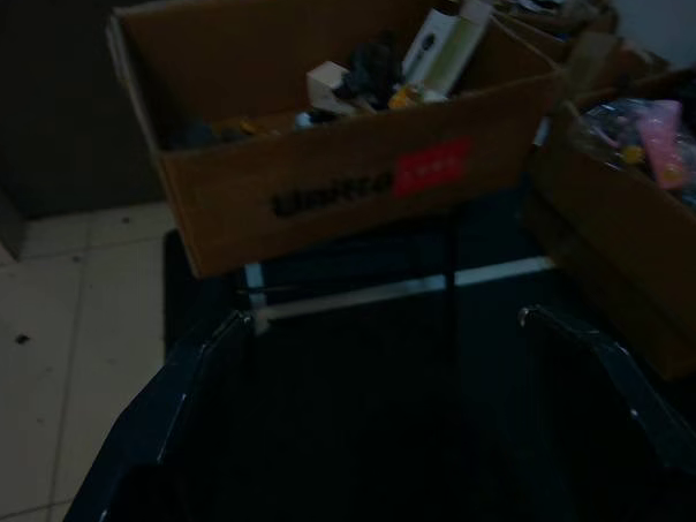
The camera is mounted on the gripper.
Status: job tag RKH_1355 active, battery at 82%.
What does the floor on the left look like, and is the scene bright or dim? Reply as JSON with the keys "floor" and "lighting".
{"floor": "pale tiles with dark specks", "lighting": "dim"}

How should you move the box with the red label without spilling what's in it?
Keep it level and move slowly.

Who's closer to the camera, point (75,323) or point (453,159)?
Comparing point (75,323) and point (453,159), the smaller distance from the camera belongs to point (453,159).

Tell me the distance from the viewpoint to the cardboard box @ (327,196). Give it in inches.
Relative to the camera, the cardboard box @ (327,196) sits at a depth of 20 inches.

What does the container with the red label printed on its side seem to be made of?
It seems to be made of brown cardboard.

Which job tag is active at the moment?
The active job tag is RKH_1355.

